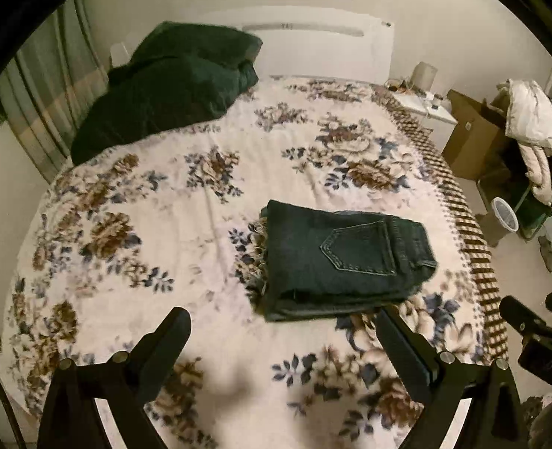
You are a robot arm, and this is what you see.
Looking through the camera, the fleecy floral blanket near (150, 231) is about 50.4 centimeters away.
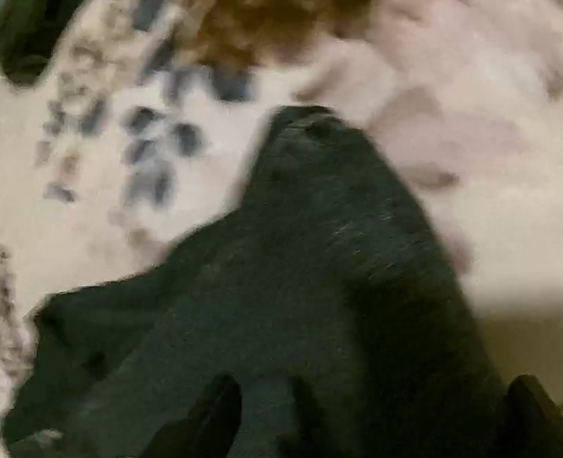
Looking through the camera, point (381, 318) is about 14.8 centimeters away.
